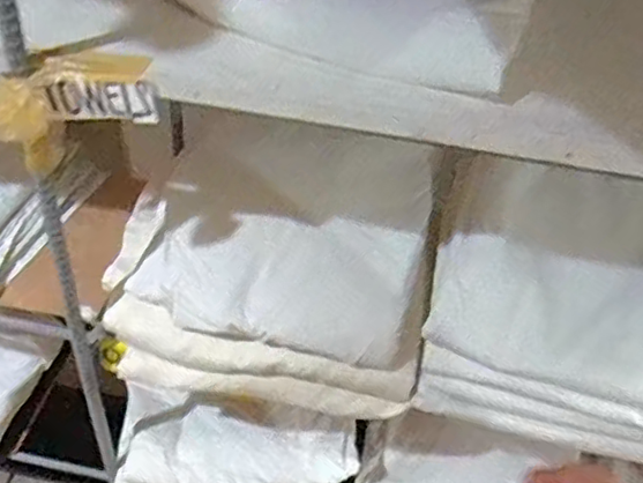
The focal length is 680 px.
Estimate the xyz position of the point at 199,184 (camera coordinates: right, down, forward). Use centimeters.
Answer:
(-14.0, -6.5, 77.5)

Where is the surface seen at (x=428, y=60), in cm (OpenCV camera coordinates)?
(8.3, -14.0, 54.0)

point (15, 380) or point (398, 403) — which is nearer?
point (398, 403)

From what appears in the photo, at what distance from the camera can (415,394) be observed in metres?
0.752

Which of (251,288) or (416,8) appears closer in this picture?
(416,8)

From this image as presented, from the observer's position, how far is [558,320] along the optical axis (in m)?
0.712

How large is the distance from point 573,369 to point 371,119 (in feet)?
1.138

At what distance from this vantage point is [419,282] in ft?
2.532

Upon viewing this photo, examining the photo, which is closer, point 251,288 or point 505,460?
point 251,288

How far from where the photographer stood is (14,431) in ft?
3.515

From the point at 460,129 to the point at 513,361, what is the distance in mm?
286

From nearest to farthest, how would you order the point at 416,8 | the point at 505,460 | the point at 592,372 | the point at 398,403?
1. the point at 416,8
2. the point at 592,372
3. the point at 398,403
4. the point at 505,460

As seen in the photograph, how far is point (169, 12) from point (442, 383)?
0.463 m

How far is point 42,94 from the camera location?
550 millimetres

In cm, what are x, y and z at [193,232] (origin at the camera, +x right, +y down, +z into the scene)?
(-14.1, -0.9, 74.2)

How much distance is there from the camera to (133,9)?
2.011 ft

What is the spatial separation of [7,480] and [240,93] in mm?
1179

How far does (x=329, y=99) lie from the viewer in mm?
545

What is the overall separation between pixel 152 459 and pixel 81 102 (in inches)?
22.55

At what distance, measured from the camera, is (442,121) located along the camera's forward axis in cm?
53.1

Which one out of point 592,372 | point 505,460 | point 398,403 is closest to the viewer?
point 592,372

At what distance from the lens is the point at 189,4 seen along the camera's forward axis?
59.9 cm

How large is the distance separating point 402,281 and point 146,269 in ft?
0.922
